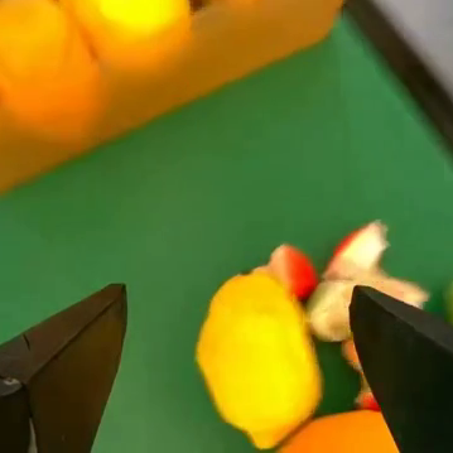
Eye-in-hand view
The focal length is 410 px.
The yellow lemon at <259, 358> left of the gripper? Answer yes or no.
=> no
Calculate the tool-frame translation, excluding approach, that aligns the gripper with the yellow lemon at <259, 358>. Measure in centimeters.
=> Move 1.0 centimeters right and 4.4 centimeters down.
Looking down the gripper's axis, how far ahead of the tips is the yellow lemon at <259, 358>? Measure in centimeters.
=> Still 3.3 centimeters.
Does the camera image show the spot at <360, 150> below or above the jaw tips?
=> In the camera image, the spot at <360, 150> is above the jaw tips.
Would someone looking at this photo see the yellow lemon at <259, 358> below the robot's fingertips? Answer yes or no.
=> Yes.
